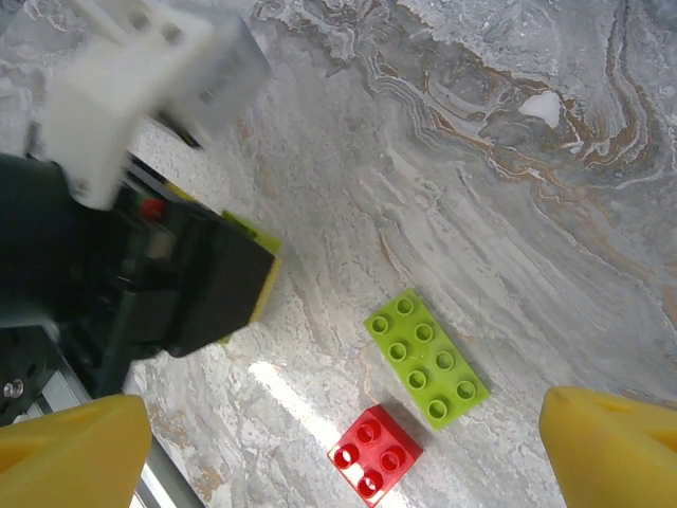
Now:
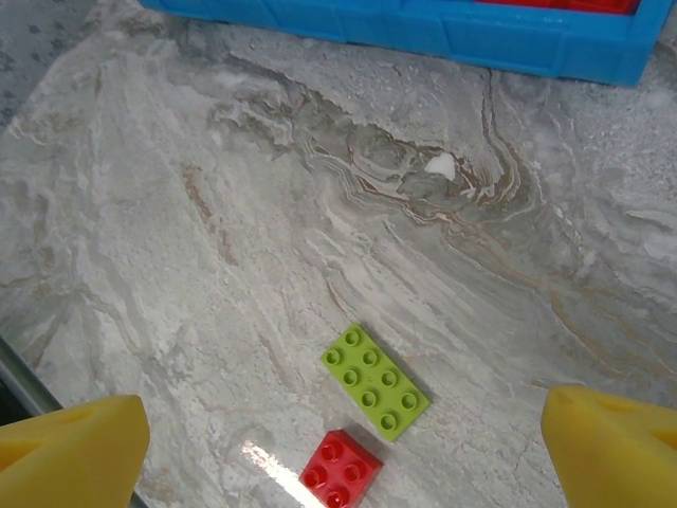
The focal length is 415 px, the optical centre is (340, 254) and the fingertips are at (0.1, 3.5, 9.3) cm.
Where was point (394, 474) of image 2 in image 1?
[434, 464]
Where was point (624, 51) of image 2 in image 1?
out of view
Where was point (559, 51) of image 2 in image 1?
out of view
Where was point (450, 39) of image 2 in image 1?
out of view
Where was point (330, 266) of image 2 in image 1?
[385, 215]
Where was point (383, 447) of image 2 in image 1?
[425, 432]
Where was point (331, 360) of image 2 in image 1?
[378, 328]
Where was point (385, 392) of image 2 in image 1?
[437, 375]
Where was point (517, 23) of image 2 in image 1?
out of view
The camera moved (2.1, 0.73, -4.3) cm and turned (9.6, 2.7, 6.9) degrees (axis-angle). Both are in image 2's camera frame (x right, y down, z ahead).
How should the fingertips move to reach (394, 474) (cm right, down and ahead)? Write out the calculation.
Match in image 1: (434, 464)
Lens distortion: small
Corrected for the turn = (434, 464) rotated by (-9.6, -2.7, -6.9) degrees = (454, 543)
Disparity in y = 543 - 474 = 69 px
Pixels from centre = 543 - 254 = 289 px
Depth = (focal length * move down - pixels from centre * move ahead) / disparity = (415 * 0.73 - 289 * (-4.3)) / 69 = (302.95 - (-1242.7)) / 69 = 1545.65 / 69 = 22.4 cm
Right of the camera ~ 2.9 cm
Down from the camera ~ 12.1 cm
From the fingertips = (right, down, depth) - fingertips = (2.9, 12.1, 22.4) - (0.1, 3.5, 9.3) = (2.8, 8.6, 13.1) cm
Would the fingertips close on that exact spot? no
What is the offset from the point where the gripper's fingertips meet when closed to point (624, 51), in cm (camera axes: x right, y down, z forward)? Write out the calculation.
Match in image 1: out of view, so can't triangulate
Depth by eye ~ 20.5 cm
Right of the camera ~ 14.3 cm
Down from the camera ~ -10.2 cm
From the fingertips = (right, down, depth) - fingertips = (14.3, -10.2, 20.5) - (0.1, 3.5, 9.3) = (14.2, -13.7, 11.2) cm
Would the fingertips close on that exact spot? no
